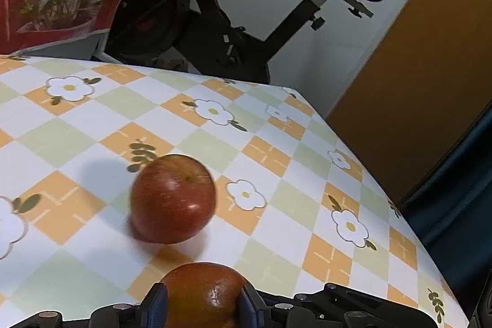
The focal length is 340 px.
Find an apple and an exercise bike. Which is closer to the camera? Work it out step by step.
Apple: pixel (172, 202), depth ≈ 21.9 cm
Exercise bike: pixel (157, 19), depth ≈ 113.2 cm
Compare the depths: 21.9 < 113.2
Closer: apple
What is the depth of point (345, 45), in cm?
113.6
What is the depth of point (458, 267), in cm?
53.9
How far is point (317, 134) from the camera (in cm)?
48.8
